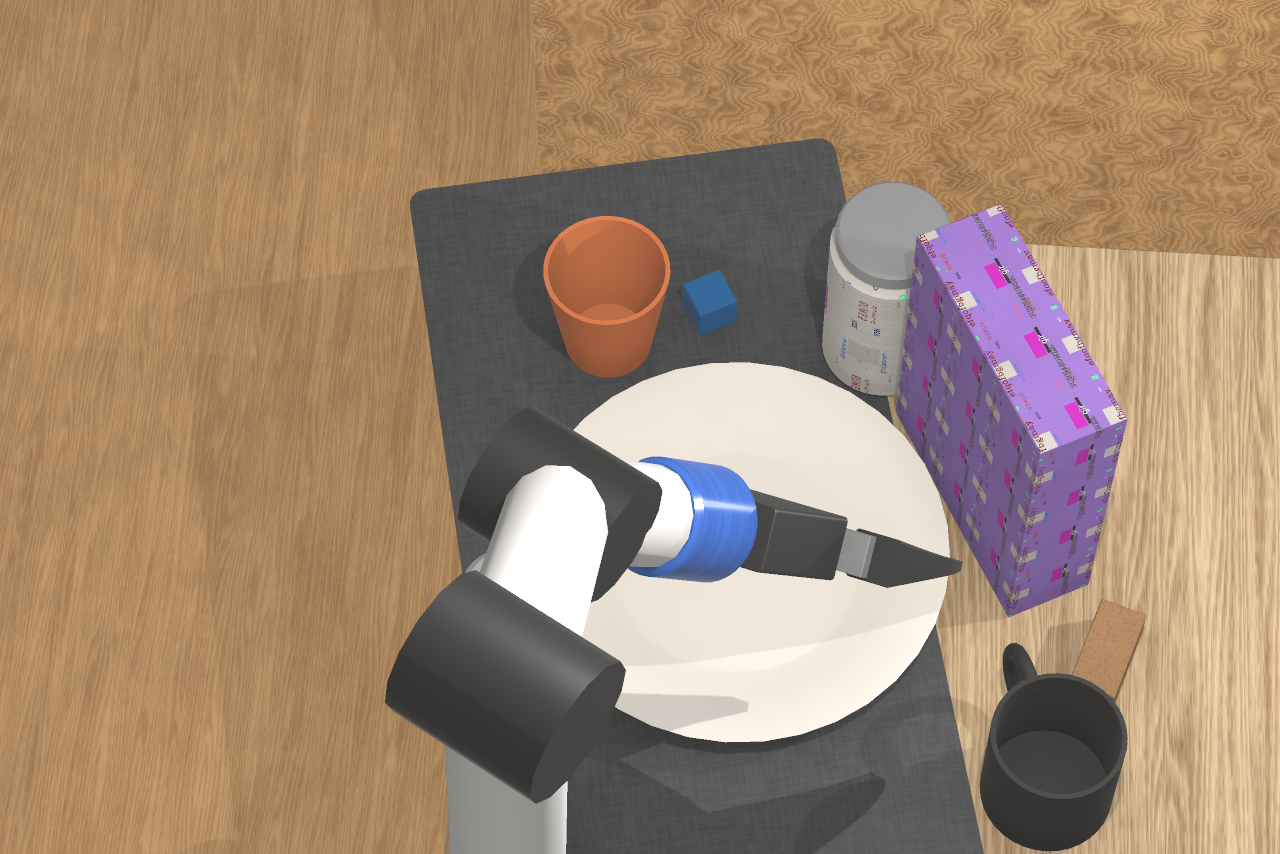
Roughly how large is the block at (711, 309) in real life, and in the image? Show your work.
Physical size ~ 3.5 cm
Endpoints: (699, 277), (719, 327)
Apparent size = sqrt((719 - 699)**2 + (327 - 277)**2) = 54 px
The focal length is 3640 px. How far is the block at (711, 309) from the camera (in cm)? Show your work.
Depth = focal length * physical size / apparent size = 3640 * 3.5 / 54 = 235.9 cm
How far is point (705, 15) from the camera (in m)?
2.61
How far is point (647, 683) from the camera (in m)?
2.21
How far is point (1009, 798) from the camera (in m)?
2.13
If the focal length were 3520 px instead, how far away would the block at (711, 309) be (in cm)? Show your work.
Depth = focal length * physical size / apparent size = 3520 * 3.5 / 54 = 228.1 cm
